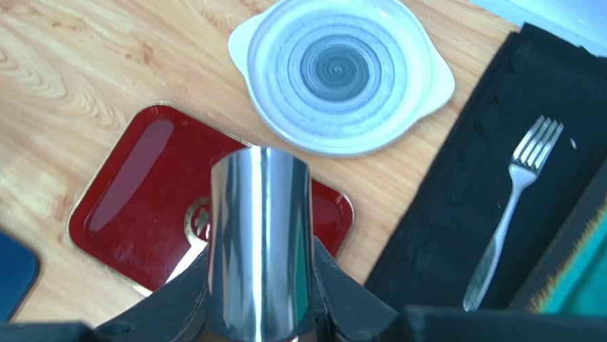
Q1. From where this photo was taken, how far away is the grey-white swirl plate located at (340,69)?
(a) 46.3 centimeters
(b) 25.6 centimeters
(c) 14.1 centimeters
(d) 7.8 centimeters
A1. a

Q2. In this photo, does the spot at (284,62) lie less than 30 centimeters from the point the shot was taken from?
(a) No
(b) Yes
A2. a

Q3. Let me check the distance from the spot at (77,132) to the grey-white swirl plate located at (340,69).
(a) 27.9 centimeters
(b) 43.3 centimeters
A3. a

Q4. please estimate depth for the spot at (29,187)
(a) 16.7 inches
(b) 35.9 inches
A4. a

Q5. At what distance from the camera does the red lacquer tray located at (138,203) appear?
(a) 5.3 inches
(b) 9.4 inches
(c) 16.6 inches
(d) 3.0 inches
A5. c

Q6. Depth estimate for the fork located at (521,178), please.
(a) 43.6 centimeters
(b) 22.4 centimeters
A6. a

